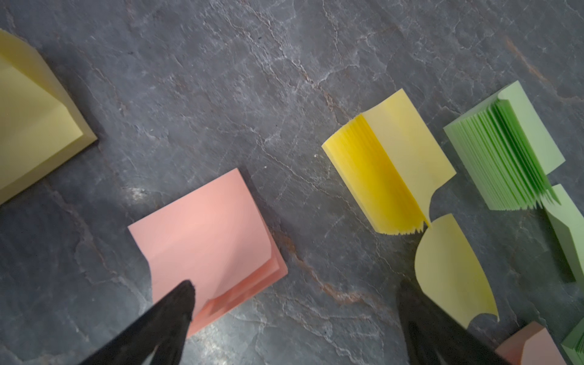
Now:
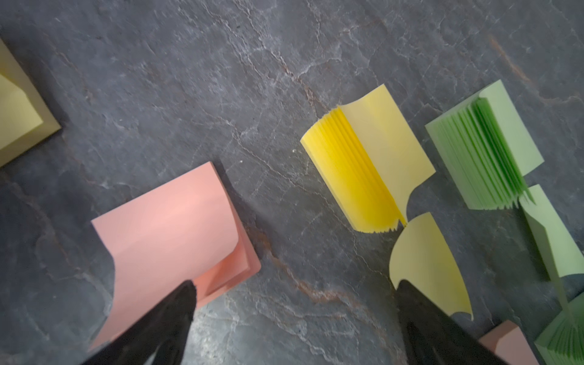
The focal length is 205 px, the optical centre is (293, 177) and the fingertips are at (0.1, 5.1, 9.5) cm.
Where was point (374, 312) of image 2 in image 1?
[398, 314]
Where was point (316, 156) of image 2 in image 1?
[338, 160]
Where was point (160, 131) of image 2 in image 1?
[188, 140]
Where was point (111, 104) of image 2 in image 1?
[143, 115]
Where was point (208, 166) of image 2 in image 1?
[235, 173]
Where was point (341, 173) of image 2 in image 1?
[363, 176]
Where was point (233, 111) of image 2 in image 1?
[257, 119]
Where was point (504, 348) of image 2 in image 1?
[530, 349]
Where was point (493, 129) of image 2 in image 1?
[514, 129]
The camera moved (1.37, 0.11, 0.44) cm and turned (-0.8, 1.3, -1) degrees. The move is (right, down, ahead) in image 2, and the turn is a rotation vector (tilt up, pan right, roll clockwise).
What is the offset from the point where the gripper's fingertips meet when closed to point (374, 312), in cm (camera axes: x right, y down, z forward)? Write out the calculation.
In image 1: (398, 314)
Lens distortion: small
Corrected for the turn = (398, 314) rotated by (0.8, -1.3, 1) degrees = (389, 310)
Parallax in x = 389 - 374 = 15 px
Pixels from centre = 389 - 293 = 96 px
Depth = (focal length * move right - pixels from centre * move ahead) / parallax = (205 * 1.37 - 96 * 0.44) / 15 = (280.85 - 42.24) / 15 = 238.61 / 15 = 15.9 cm
Right of the camera: about 6.3 cm
Down from the camera: about 9.8 cm
Offset = (right, down, depth) - fingertips = (6.3, 9.8, 15.9) - (0.1, 5.1, 9.5) = (6.2, 4.7, 6.4) cm
If I closed now, would that point be between the fingertips? no
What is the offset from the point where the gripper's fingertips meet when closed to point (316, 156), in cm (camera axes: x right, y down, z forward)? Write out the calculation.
In image 1: (338, 160)
Lens distortion: small
Corrected for the turn = (338, 160) rotated by (0.8, -1.3, 1) degrees = (334, 158)
Parallax in x = 334 - 316 = 18 px
Pixels from centre = 334 - 293 = 41 px
Depth = (focal length * move right - pixels from centre * move ahead) / parallax = (205 * 1.37 - 41 * 0.44) / 18 = (280.85 - 18.04) / 18 = 262.81 / 18 = 14.6 cm
Right of the camera = (x - centre x) * depth / focal length = (316 - 293) * 14.6 / 205 = 1.6 cm
Down from the camera = (y - centre y) * depth / focal length = (156 - 177) * 14.6 / 205 = -1.5 cm
Offset = (right, down, depth) - fingertips = (1.6, -1.5, 14.6) - (0.1, 5.1, 9.5) = (1.5, -6.6, 5.1) cm
If I closed now, would that point be between the fingertips? no
